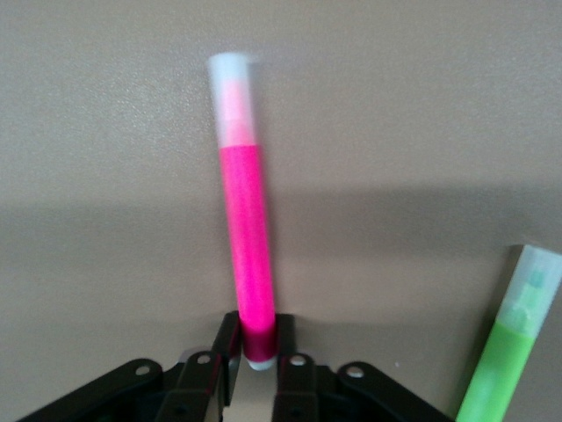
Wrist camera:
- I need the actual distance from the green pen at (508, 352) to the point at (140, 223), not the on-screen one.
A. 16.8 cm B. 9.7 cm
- A. 16.8 cm
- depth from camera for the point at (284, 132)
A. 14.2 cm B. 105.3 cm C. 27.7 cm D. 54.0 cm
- A. 14.2 cm
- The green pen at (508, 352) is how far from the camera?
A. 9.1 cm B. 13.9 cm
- B. 13.9 cm
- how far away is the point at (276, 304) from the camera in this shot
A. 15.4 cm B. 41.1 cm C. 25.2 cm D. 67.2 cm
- A. 15.4 cm
